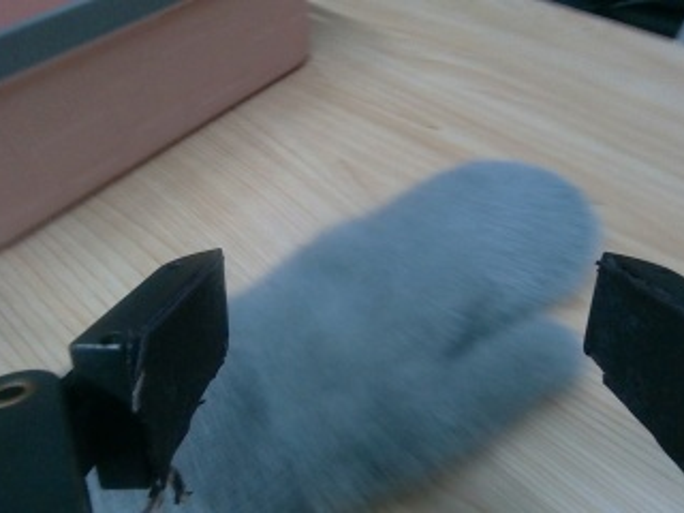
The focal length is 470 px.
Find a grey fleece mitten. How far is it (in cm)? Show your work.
Pixel: (400, 349)
Edges: (323, 236), (440, 467)
Size in the image = sqrt((440 - 323)^2 + (467 - 236)^2) = 259 px
Real size ≈ 9.4 cm
Distance from the camera = focal length * real size / size in the image = 470 * 9.4 / 259 = 17.1 cm
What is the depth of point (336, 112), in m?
0.285
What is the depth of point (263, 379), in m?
0.151
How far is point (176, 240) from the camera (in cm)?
22.5
